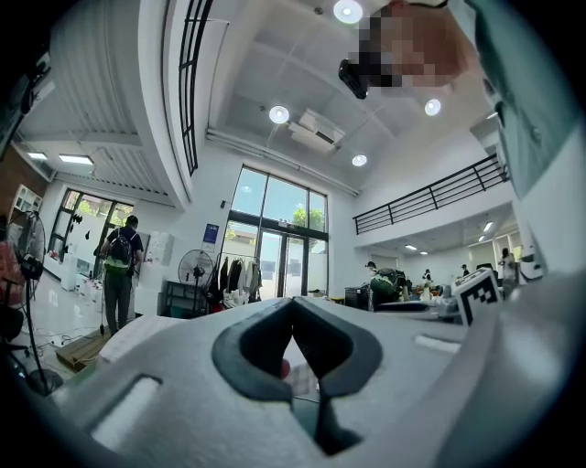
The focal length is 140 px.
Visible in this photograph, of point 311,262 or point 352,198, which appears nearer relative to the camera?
point 311,262

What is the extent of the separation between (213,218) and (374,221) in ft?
17.43

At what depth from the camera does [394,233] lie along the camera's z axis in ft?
13.07

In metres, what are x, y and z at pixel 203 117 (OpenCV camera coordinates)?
(-2.210, -2.866, 2.498)

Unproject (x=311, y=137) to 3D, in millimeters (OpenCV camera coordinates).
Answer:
(603, -2817, 3637)

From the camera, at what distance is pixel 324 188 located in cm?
520.6

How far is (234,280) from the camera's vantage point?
2814mm

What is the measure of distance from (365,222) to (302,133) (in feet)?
13.00

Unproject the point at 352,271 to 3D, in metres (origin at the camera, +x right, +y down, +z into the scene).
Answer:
(2.285, 1.523, 4.840)

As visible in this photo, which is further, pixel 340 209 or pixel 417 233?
pixel 340 209

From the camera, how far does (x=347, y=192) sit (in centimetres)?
568.6

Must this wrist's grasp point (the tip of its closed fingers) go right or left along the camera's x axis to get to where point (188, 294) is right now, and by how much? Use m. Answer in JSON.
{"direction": "left", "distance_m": 2.194}

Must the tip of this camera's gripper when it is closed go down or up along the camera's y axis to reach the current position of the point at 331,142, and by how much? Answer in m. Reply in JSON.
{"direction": "up", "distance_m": 2.491}

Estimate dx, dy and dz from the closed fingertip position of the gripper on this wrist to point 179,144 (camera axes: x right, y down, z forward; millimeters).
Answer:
(-1655, -1318, 1360)

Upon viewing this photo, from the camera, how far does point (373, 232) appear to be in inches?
184.67

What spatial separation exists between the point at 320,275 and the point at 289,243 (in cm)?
151.7

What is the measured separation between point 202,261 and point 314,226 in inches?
144.59

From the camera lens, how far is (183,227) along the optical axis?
2.71 m

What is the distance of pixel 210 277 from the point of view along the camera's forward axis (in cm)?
269.1

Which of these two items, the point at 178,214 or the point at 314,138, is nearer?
the point at 178,214

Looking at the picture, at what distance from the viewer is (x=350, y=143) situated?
4.44 metres

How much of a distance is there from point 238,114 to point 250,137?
0.86 meters

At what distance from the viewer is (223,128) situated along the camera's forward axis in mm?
3654

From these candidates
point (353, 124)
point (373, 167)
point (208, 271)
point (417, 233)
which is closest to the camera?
point (208, 271)

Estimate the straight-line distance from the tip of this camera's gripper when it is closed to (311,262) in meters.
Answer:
4.50

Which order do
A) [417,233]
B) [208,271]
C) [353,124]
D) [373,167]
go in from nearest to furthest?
1. [208,271]
2. [417,233]
3. [353,124]
4. [373,167]

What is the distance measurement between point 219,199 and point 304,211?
9.299 ft
